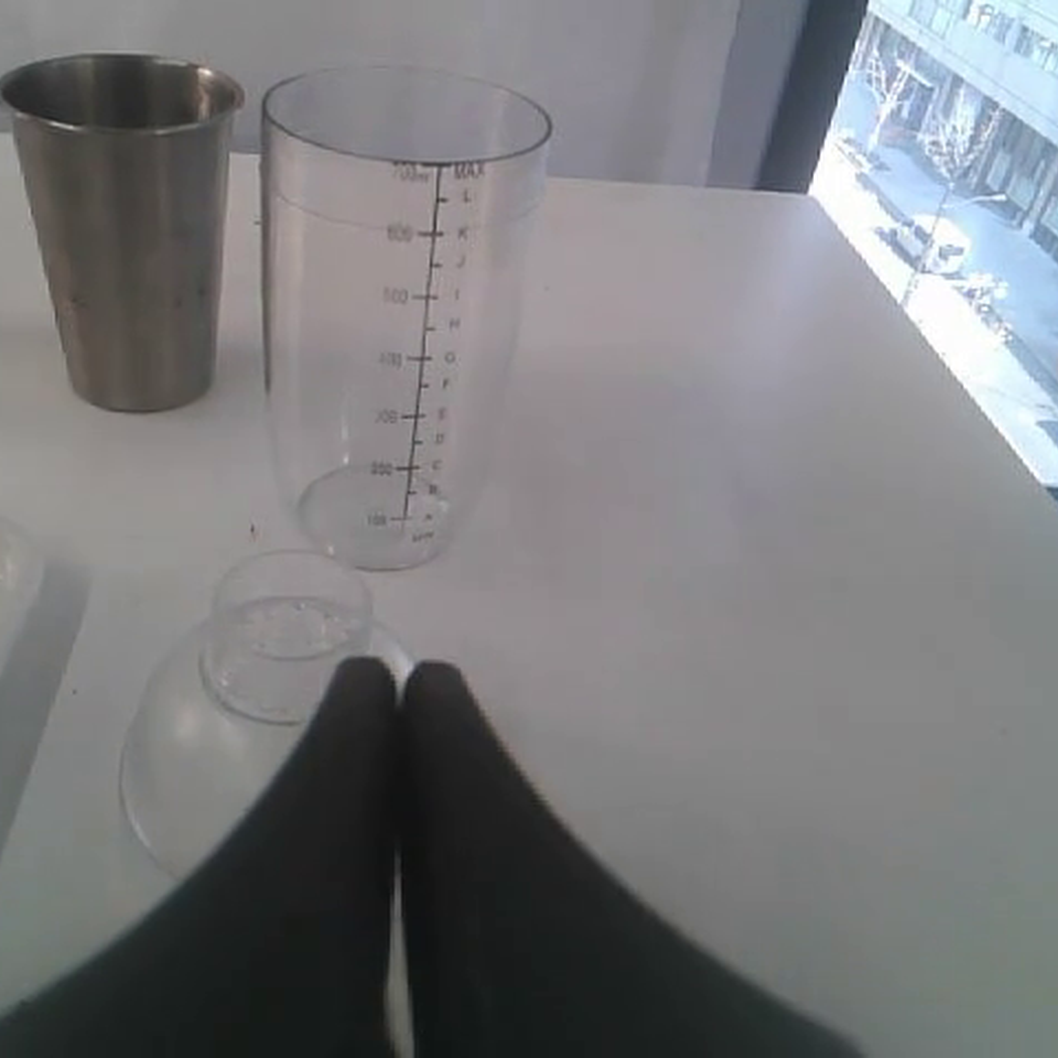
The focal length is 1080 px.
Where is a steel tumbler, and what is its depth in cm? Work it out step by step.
Position in the image: (122, 232)
Edges: (86, 399), (124, 53)
Apparent size = √((124 - 86)² + (399 - 53)²) = 348 px
Actual size ≈ 14.0 cm
Depth = focal length · actual size / apparent size = 1080 · 14.0 / 348 = 43.4 cm
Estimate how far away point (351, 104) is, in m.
0.331
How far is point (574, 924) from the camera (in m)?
0.074
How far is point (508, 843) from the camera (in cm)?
8.5
